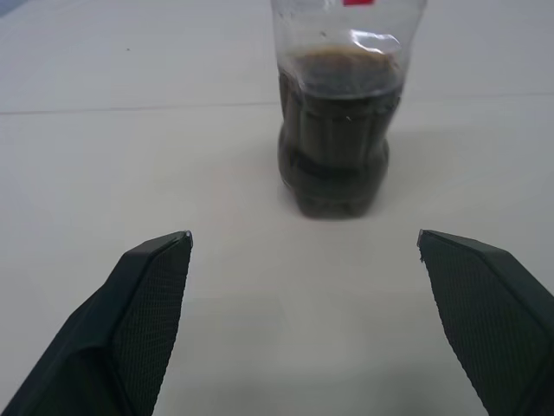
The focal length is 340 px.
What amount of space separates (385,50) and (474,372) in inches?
5.03

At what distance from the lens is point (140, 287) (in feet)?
0.220

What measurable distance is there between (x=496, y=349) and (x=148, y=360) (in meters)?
0.070

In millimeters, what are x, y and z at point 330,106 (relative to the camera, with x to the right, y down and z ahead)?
(22, -46, 153)

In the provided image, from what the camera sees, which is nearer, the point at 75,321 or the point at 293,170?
the point at 75,321

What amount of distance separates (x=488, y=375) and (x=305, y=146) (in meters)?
0.129

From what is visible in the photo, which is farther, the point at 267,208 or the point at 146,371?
the point at 267,208

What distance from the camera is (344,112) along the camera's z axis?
0.504 feet

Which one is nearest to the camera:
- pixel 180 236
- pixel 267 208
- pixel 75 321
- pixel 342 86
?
pixel 75 321

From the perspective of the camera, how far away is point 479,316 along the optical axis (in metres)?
0.074

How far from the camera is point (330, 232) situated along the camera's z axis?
0.633 feet

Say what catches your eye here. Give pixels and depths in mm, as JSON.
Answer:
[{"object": "dark drink", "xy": [343, 147], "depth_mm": 169}]

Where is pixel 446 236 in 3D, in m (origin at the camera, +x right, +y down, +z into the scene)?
(0.045, 0.007, 0.093)

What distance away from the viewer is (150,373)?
2.71 inches

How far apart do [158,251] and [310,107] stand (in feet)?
0.345

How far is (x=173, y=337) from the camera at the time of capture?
0.083 meters

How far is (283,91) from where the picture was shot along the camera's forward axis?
6.61 inches

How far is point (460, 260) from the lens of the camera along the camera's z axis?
8.2 centimetres
